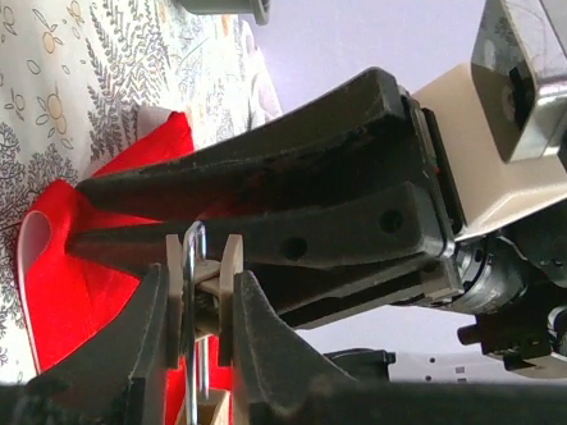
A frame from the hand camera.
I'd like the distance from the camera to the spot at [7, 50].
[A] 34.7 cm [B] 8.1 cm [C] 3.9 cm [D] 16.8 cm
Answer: [D]
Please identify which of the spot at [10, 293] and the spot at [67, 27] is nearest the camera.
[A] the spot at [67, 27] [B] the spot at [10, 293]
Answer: [B]
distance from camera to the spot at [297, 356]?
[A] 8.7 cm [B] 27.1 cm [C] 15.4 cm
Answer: [A]
